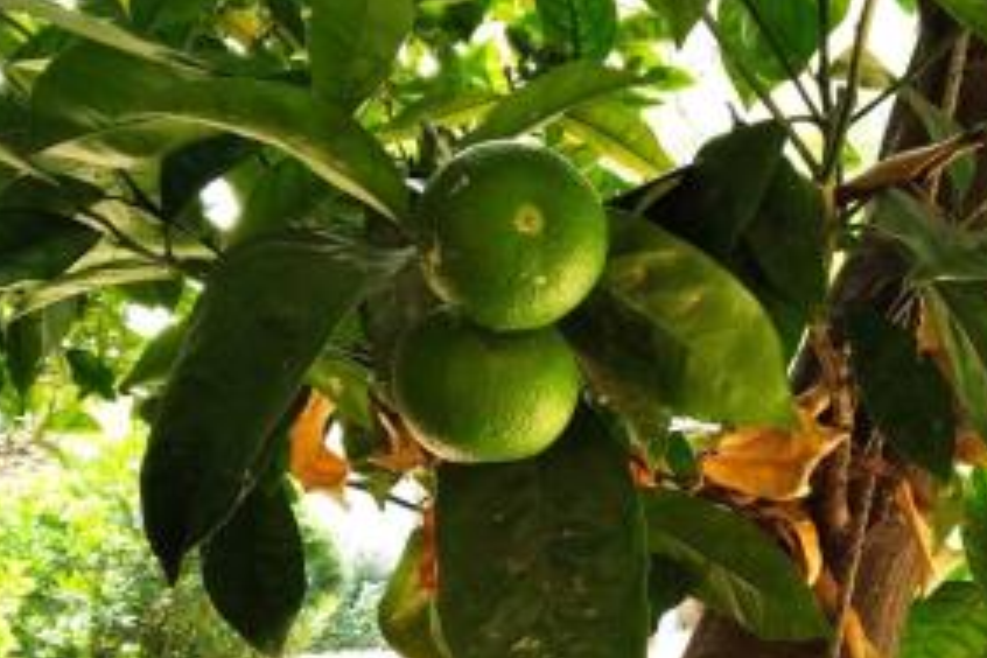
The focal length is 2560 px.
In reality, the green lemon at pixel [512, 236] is 59 millimeters wide.
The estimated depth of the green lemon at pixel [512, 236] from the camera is 813 millimeters.
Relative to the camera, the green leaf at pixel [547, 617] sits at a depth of 799 millimeters.
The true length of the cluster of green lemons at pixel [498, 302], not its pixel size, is 105 millimeters.
